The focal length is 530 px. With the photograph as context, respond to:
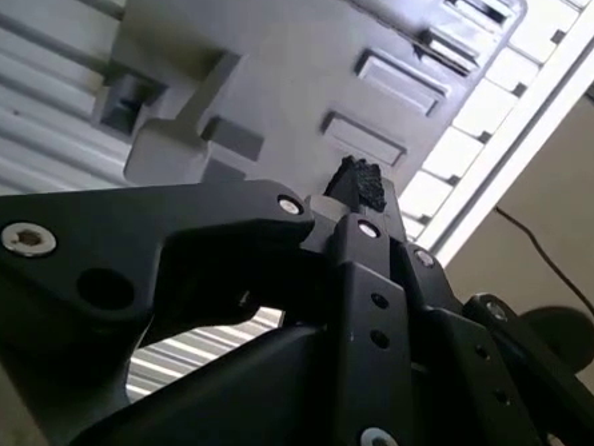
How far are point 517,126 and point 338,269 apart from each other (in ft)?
1.00

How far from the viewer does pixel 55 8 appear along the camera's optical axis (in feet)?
1.11

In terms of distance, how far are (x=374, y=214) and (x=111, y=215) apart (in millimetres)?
71

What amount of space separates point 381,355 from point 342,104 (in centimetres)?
28.9

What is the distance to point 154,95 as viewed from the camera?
33.6 cm

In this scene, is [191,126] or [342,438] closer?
[342,438]

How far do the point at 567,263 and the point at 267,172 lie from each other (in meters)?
1.26

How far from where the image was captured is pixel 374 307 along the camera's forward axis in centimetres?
8.9

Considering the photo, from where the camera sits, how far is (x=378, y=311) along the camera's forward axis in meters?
0.09

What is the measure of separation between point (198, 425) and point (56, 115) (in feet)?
1.19

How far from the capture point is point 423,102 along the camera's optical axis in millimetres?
336

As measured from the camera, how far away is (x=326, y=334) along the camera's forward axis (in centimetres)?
8.8

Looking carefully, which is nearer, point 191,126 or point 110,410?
point 110,410

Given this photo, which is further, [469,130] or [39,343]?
[469,130]

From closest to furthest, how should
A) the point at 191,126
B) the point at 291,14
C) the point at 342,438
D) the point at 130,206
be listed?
1. the point at 342,438
2. the point at 130,206
3. the point at 191,126
4. the point at 291,14

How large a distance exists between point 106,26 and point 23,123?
0.10 m

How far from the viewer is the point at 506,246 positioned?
4.451ft

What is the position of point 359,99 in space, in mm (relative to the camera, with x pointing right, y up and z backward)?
(42, 82, -346)

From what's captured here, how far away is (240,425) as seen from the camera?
0.219 feet

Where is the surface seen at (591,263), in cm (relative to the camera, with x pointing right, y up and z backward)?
(80.6, -11.2, -137.2)

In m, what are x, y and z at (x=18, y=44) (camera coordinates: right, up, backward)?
(-0.179, 0.115, -0.354)

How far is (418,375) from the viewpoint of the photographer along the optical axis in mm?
91

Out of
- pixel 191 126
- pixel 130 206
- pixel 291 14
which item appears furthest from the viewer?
pixel 291 14
